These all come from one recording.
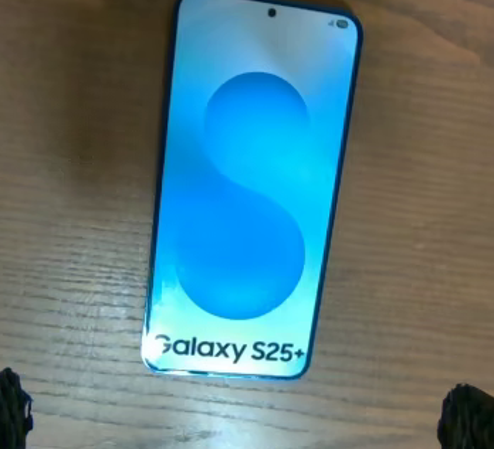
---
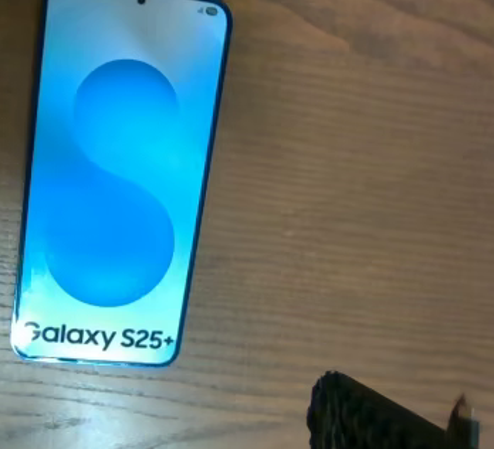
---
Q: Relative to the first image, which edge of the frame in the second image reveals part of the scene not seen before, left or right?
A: right
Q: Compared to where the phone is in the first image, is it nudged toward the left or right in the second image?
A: left
